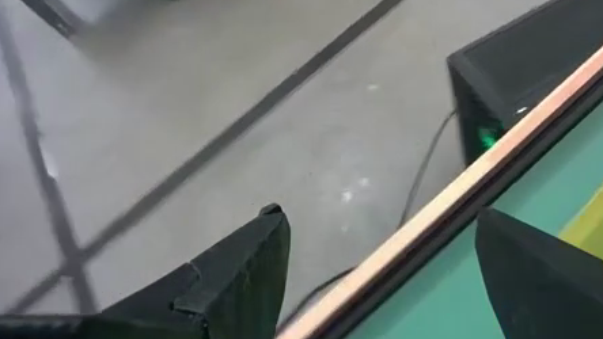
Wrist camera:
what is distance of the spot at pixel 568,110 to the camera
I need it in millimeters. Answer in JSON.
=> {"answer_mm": 392}
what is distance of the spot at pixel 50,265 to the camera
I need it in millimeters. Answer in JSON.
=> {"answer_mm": 1826}
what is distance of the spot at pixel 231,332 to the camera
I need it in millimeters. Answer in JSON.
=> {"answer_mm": 70}
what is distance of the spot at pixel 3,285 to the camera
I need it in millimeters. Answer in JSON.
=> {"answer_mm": 1881}
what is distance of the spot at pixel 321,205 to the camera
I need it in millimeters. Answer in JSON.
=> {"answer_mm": 1450}
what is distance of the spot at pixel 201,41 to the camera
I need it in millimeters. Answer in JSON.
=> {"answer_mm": 2106}
